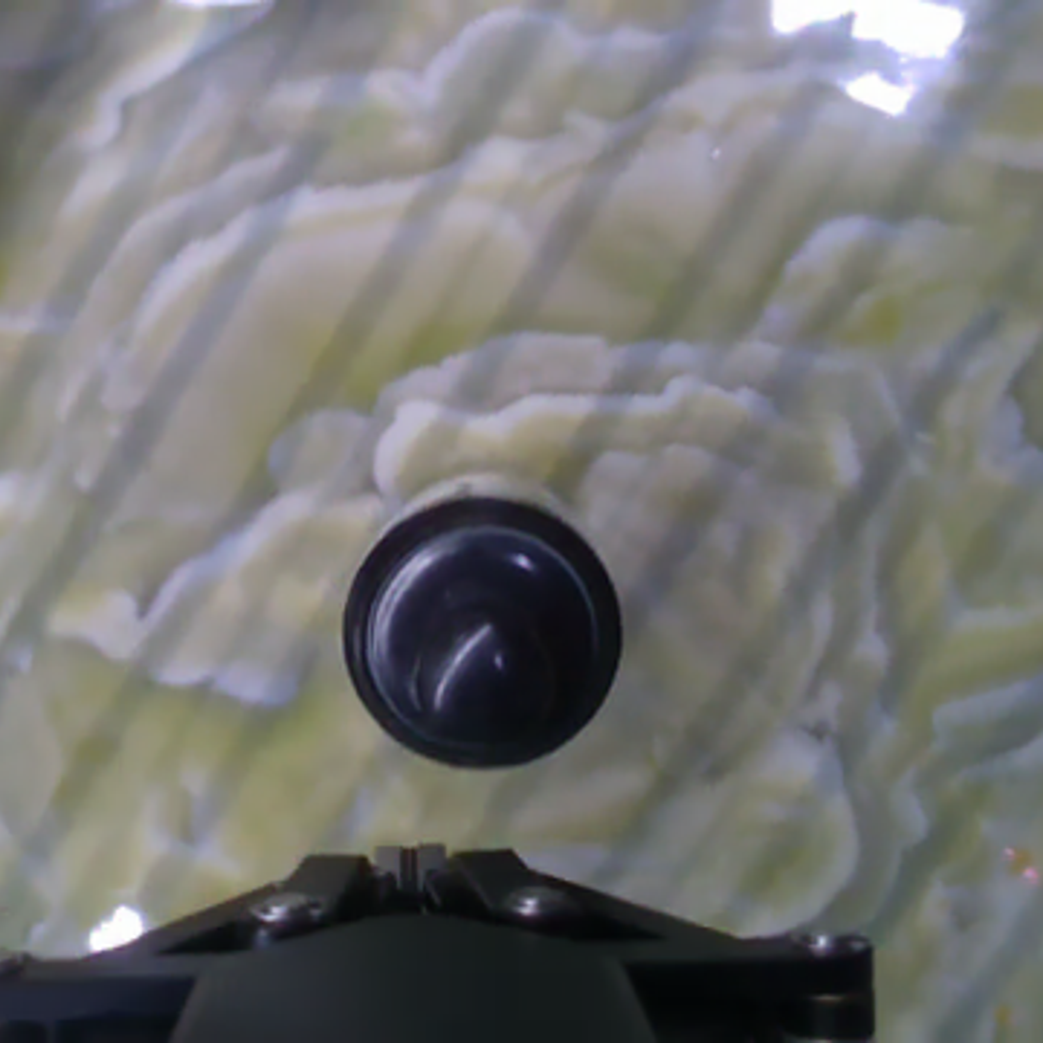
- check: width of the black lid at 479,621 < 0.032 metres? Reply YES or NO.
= NO
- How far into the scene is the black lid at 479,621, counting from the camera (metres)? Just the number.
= 0.279
